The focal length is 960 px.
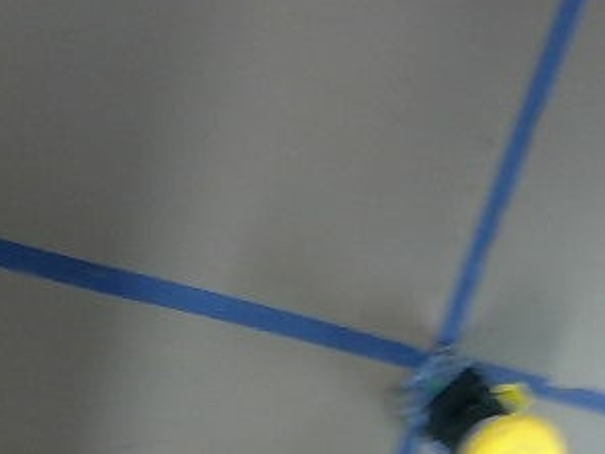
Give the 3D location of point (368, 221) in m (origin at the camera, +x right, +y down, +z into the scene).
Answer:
(0.026, -0.002, 0.369)

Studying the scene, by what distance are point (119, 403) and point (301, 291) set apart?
0.263 ft

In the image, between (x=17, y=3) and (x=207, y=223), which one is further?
(x=207, y=223)

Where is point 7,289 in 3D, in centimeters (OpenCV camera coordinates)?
(-10.3, 2.2, 34.9)

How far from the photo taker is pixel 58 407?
362 millimetres

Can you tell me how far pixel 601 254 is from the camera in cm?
39.3

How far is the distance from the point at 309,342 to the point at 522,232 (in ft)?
0.318

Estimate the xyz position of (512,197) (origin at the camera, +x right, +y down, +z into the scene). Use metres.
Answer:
(0.084, -0.012, 0.379)

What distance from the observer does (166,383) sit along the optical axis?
1.206 ft

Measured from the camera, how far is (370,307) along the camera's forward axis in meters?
0.377

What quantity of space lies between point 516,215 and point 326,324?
8.8 cm

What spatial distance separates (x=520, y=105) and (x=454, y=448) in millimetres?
136

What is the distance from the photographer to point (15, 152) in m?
0.339

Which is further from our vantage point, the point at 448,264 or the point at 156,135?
the point at 448,264

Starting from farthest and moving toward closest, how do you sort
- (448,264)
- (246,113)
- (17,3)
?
(448,264)
(246,113)
(17,3)

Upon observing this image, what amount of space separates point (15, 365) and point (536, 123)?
21.5 cm

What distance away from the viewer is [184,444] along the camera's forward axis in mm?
375

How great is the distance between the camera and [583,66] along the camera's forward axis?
372mm

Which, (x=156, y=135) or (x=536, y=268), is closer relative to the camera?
(x=156, y=135)

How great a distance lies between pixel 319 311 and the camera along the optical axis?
1.225ft

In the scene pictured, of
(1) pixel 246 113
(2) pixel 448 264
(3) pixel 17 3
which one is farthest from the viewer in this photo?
(2) pixel 448 264

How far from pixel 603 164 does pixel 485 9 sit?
8.1 centimetres

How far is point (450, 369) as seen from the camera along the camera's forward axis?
39.0 centimetres
